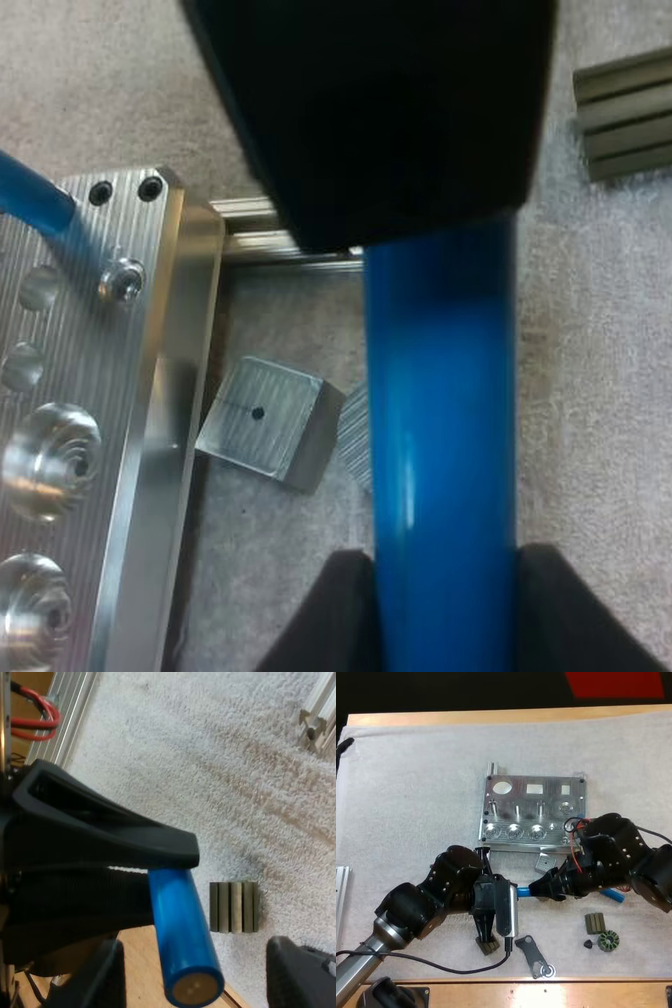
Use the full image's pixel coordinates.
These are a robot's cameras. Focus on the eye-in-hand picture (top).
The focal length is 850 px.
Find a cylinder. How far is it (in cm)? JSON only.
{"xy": [444, 422], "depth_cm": 8.3}
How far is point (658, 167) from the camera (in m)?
0.302
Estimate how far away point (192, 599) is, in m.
0.328
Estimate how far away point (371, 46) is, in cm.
6.0
